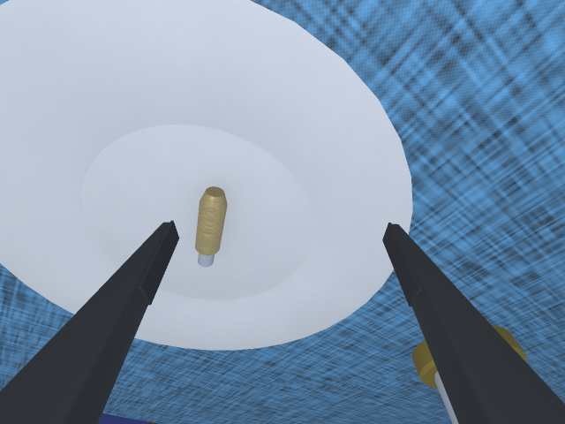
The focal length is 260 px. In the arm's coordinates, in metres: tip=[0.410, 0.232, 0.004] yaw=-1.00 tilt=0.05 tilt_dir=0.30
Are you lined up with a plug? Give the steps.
Plug: at (210, 224)
Spot straight below the gripper: (280, 173)
Offset right in the image ~ -0.036 m
Offset up in the image ~ -0.022 m
Image right, in the arm's axes = (cos(yaw), sin(yaw)) = (cos(-1.00), sin(-1.00)) = (0.540, -0.841)
Image up, in the arm's axes = (-sin(yaw), cos(yaw)) = (0.841, 0.540)
Move = offset right * image right + offset up * image up = -0.036 * (0.540, -0.841) + (-0.022) * (0.841, 0.540) = (-0.038, 0.018) m
Goal = tip + move = (0.410, 0.232) + (-0.038, 0.018) = (0.372, 0.250) m
Length of the move = sqrt((-0.038)**2 + 0.018**2) = 0.042 m
Lined up (within 0.02 m)? 0.042 >= 0.02, so no
